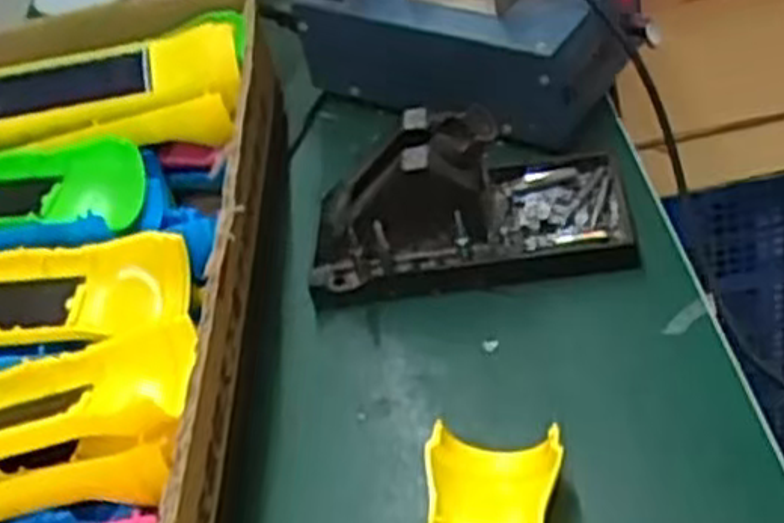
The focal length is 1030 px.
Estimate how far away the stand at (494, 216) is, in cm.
50.7
